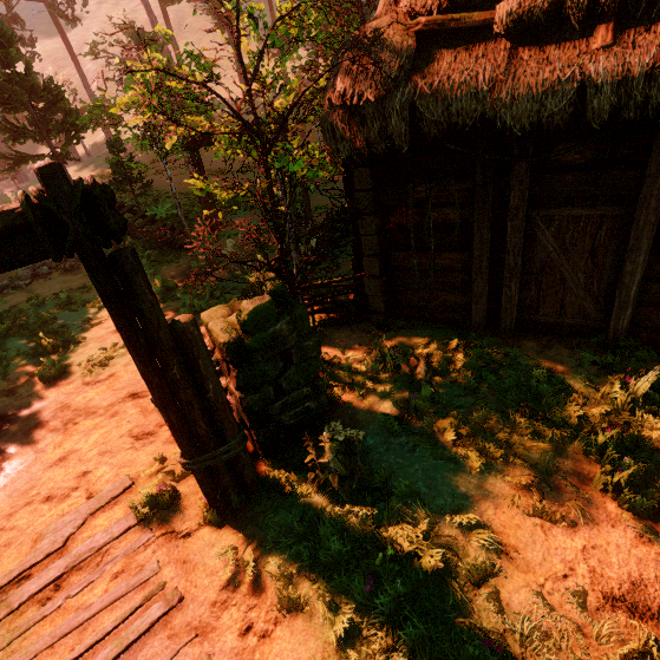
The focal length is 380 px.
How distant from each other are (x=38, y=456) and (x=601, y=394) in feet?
25.8

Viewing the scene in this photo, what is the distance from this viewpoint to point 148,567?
12.7 feet

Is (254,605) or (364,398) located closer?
(254,605)

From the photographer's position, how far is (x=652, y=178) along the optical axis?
14.8 ft

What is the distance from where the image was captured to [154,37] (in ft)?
83.3

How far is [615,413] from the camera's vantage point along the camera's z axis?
14.5 ft

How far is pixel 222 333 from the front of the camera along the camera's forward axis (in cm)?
410

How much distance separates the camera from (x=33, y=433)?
605cm

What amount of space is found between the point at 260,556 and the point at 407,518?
1.51 metres

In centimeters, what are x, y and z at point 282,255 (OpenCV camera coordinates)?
(-65, -102, 510)

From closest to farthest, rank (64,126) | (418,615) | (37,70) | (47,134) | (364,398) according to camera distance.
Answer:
1. (418,615)
2. (364,398)
3. (64,126)
4. (47,134)
5. (37,70)

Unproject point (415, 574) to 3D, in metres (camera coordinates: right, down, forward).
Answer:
(0.72, 2.11, 3.34)

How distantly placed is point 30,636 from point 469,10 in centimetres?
816

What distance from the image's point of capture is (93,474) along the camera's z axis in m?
5.10

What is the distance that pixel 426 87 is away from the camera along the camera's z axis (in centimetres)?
450

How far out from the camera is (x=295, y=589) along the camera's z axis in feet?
10.9

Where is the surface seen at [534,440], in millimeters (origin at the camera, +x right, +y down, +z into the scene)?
(2301, 1253, 4419)

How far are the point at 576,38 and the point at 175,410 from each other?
5534 millimetres

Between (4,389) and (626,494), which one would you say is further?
(4,389)

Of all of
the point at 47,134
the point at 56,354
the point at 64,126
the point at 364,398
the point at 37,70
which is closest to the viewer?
the point at 364,398

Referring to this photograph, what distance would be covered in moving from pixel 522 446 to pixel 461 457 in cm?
68

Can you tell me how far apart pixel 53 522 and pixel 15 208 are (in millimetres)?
4012

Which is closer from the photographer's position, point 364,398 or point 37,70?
point 364,398
